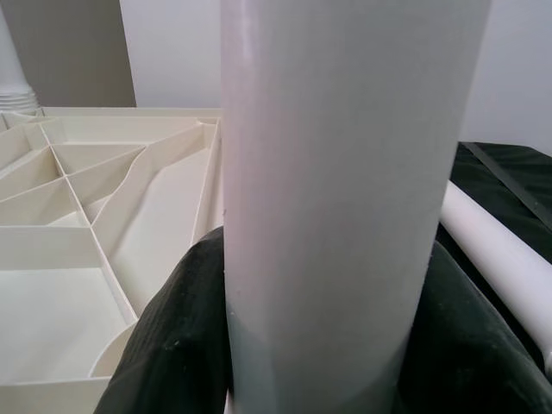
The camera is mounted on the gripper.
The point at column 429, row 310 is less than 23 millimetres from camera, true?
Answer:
no
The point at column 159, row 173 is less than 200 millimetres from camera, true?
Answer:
no
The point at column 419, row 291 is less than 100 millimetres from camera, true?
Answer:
yes
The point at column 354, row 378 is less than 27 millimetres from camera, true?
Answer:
no
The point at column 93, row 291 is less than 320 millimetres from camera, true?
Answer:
yes
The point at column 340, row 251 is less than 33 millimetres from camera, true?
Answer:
no
